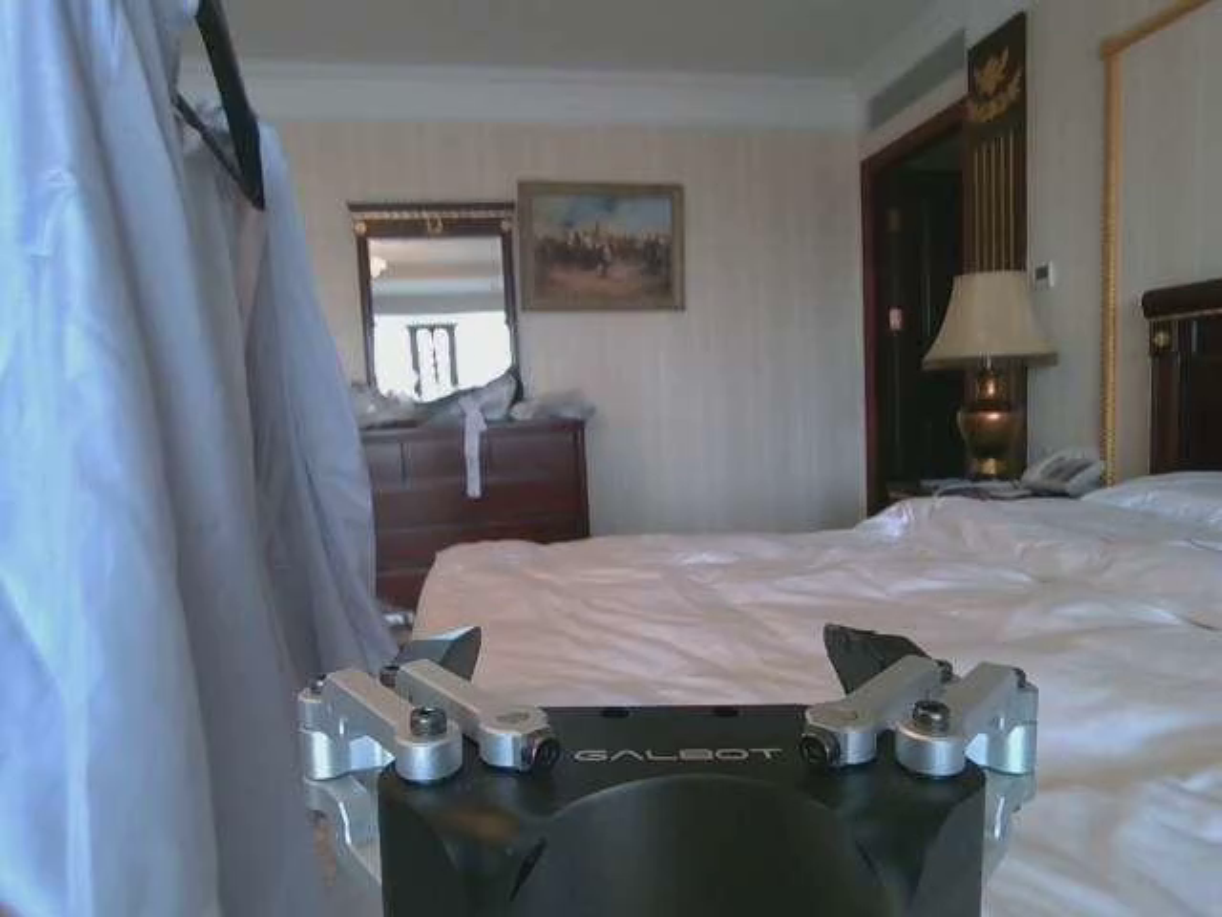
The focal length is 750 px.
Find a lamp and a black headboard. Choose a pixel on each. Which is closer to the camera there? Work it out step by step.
Lamp: at (990, 323), depth ~ 257.7 cm
Black headboard: at (1186, 314), depth ~ 210.6 cm
Compare the depths: 210.6 < 257.7
Answer: black headboard
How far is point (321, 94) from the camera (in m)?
3.427
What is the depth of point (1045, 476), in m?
2.402
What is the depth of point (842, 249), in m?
3.960
